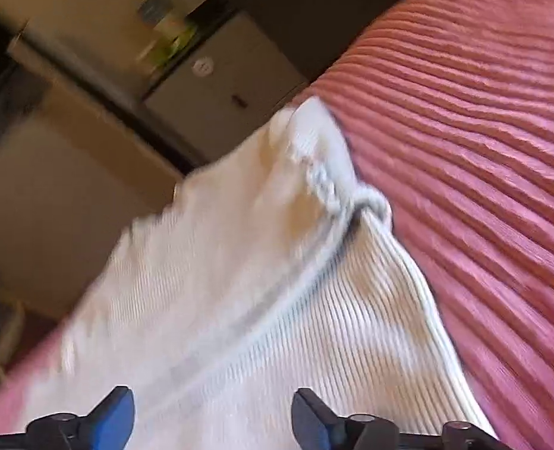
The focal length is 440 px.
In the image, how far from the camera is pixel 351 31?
1.698m

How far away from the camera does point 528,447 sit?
0.421ft

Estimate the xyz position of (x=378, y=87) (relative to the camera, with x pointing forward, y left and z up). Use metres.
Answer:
(0.351, -0.085, 0.115)

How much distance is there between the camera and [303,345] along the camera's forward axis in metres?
0.234

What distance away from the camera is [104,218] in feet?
6.171

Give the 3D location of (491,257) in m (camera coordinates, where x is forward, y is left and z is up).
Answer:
(0.190, -0.100, -0.012)

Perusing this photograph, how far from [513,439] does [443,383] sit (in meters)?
0.039

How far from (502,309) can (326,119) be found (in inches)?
8.64

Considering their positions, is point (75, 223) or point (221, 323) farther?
point (75, 223)

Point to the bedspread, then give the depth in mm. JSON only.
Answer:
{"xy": [532, 176], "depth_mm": 197}

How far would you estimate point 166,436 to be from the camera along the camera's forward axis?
0.255 meters

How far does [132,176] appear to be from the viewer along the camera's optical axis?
1831mm

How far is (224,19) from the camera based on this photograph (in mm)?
1214

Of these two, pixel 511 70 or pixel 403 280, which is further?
pixel 511 70

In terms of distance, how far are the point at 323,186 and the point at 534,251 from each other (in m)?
0.130

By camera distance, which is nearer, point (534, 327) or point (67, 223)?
point (534, 327)

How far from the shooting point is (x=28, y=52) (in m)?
1.235

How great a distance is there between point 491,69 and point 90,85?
4.489 feet
